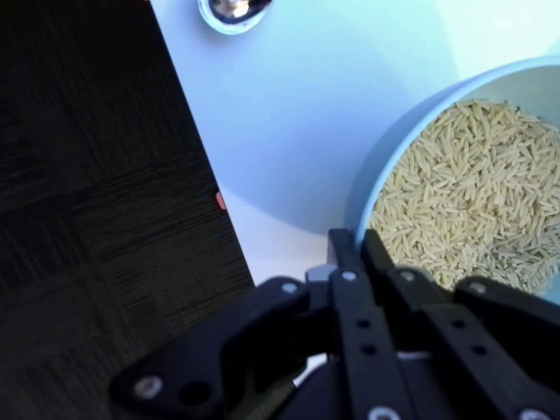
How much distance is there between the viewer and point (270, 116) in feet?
0.77

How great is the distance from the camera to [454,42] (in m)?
0.25

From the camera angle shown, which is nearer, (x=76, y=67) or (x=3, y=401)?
(x=76, y=67)

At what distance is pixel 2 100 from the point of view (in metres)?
0.76

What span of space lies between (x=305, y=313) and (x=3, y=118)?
0.84 m

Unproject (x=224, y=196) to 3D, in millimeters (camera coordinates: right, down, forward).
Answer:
(-31, -7, 242)

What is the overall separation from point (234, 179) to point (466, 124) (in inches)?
4.81

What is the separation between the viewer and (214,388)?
86 millimetres

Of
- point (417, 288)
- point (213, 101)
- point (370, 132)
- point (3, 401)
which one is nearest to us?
point (417, 288)

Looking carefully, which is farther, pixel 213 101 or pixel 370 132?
pixel 370 132

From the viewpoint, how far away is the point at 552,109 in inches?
7.95

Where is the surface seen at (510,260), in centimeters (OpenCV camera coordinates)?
(12.2, 2.7, 22.8)

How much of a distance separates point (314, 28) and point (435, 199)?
11.0cm

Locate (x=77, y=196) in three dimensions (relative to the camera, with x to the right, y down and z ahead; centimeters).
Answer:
(-39.3, -2.7, 82.4)

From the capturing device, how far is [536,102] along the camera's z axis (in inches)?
7.83

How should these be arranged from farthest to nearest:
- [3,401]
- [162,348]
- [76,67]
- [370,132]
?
[3,401] → [76,67] → [370,132] → [162,348]

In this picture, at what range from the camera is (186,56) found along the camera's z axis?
0.713 feet

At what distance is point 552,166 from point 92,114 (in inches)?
30.36

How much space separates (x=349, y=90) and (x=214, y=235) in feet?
2.28

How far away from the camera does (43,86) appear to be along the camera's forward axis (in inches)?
30.21

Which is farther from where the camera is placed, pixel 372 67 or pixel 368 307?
pixel 372 67

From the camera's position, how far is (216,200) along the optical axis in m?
0.88

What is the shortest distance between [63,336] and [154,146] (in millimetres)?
441
